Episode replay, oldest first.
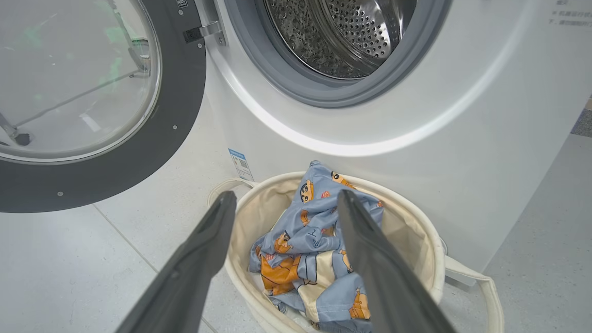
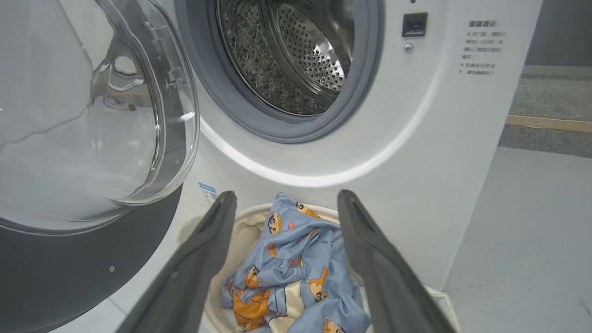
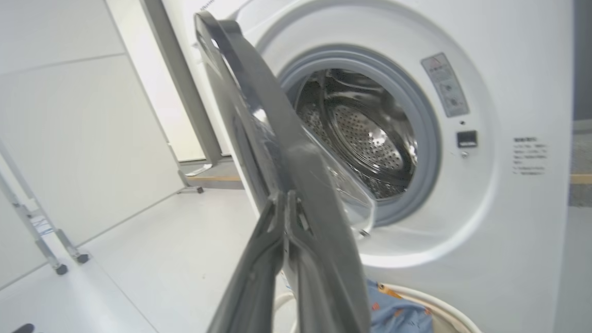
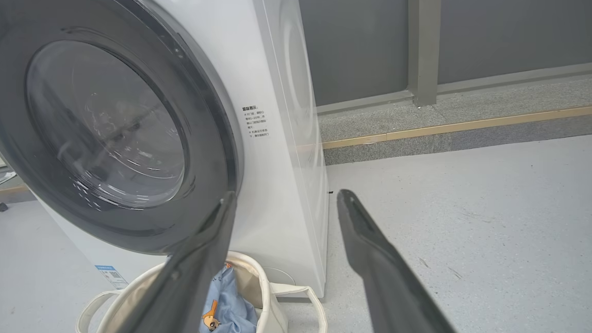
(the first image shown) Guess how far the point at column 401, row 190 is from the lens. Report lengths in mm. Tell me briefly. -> Roughly 428 mm.
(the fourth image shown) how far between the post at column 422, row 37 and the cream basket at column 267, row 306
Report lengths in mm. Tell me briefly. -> Close to 1256 mm.
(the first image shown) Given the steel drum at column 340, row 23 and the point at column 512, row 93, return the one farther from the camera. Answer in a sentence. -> The farther one is the steel drum at column 340, row 23.
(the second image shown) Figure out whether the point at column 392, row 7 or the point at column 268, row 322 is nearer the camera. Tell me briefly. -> Closer: the point at column 392, row 7
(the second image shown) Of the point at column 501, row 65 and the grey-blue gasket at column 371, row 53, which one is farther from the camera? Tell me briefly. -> That would be the grey-blue gasket at column 371, row 53.
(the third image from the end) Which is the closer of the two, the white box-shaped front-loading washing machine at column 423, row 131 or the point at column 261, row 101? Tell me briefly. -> the white box-shaped front-loading washing machine at column 423, row 131
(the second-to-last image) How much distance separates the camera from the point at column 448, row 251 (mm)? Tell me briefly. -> Roughly 419 mm from the viewpoint.
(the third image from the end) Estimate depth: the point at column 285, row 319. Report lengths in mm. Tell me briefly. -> Maybe 362 mm.
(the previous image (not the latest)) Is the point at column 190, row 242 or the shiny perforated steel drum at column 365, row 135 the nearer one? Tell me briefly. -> The shiny perforated steel drum at column 365, row 135.
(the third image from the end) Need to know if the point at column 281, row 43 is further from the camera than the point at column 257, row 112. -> yes
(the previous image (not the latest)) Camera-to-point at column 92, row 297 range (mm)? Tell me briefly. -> Depth: 1173 mm.
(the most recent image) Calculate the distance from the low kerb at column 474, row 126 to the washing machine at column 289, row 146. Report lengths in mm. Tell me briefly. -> I'd say 993 mm.
